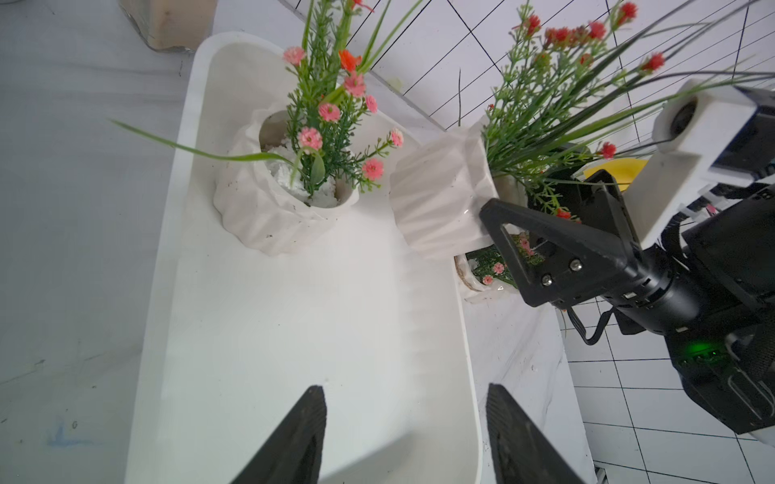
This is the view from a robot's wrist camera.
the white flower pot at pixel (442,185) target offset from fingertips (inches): 1 right / 1 up / 5 forward
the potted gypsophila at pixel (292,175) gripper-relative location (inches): 3 left / 2 up / 5 forward
